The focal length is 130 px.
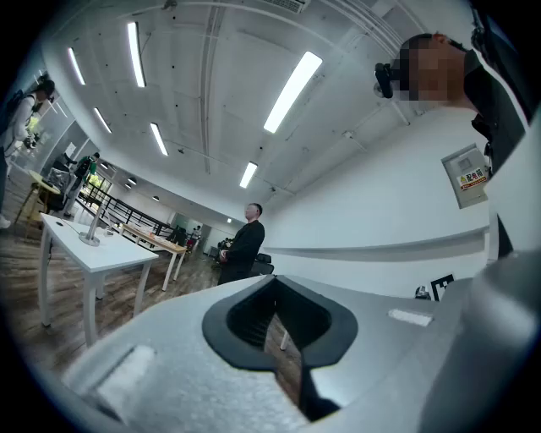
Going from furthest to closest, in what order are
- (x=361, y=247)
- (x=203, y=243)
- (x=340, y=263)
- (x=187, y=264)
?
(x=203, y=243), (x=187, y=264), (x=340, y=263), (x=361, y=247)

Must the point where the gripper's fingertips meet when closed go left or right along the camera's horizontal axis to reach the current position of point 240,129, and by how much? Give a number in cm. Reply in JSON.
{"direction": "left", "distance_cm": 72.5}

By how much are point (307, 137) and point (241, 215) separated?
11.256 ft

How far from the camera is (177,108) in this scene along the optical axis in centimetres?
226.0

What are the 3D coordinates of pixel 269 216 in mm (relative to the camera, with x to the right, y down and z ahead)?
(-124, 172, 4981)

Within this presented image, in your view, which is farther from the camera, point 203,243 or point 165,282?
point 203,243

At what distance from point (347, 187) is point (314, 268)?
1.521 metres

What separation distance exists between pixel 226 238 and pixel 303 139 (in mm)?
4828

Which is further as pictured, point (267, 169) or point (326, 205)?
point (267, 169)

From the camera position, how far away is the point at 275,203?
15.438 ft

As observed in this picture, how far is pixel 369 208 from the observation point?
1406mm

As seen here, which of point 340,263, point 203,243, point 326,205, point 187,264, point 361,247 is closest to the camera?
point 361,247

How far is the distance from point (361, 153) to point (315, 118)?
97.6 centimetres

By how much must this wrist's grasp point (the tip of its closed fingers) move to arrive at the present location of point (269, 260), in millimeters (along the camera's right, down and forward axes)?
(-76, 972, 2533)

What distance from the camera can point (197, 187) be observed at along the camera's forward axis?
13.978ft

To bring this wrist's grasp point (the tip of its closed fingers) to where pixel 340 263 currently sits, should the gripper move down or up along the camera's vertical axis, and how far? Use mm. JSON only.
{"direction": "down", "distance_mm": 705}

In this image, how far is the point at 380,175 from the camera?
4.472 ft

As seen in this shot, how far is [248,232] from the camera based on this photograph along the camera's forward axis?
1358mm

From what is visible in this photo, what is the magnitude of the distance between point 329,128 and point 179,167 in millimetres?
5075

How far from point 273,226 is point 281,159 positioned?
2.190 metres

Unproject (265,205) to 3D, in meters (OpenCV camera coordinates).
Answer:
(-0.262, -0.267, 5.078)

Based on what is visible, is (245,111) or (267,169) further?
(267,169)

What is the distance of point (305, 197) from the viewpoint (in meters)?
3.073

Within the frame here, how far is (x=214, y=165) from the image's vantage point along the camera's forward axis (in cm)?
399.4

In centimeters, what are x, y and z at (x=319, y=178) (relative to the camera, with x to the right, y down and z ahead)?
(107.6, -79.8, 278.7)

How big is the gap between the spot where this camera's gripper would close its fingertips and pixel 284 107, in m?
1.877

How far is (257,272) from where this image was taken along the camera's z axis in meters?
2.476
